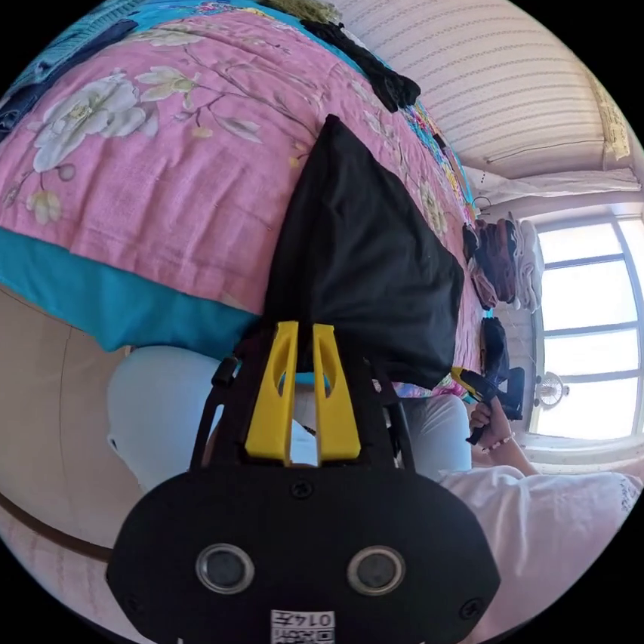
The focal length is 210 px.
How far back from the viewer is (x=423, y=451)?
482 millimetres

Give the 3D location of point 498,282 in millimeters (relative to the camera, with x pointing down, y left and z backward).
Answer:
(-175, -800, -758)

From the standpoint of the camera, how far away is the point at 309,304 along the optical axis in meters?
0.195

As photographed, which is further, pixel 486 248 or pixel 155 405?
pixel 486 248

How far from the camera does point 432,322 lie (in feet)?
1.276

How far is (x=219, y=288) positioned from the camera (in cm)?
17.5

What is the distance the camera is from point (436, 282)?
1.373 feet

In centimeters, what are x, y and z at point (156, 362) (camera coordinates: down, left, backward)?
(3.8, 15.5, -16.0)

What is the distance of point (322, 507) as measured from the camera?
41mm

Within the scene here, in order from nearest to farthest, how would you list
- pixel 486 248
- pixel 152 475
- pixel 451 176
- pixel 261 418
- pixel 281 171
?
pixel 261 418 < pixel 152 475 < pixel 281 171 < pixel 486 248 < pixel 451 176

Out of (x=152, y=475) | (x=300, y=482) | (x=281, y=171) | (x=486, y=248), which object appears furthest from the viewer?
(x=486, y=248)

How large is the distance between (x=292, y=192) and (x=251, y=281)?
0.366ft

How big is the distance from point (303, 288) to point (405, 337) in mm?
210

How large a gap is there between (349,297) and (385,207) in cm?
18.1

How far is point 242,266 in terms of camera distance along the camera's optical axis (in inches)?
7.18

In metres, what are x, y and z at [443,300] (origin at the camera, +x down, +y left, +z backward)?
(-0.047, -0.272, -0.432)

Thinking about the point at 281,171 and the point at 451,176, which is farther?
the point at 451,176

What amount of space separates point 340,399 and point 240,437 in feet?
0.125

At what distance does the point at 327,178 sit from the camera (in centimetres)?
22.2

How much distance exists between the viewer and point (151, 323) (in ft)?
0.528

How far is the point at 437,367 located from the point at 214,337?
0.434 metres

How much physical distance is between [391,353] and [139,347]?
33.7 centimetres

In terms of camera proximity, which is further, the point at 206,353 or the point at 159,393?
the point at 206,353
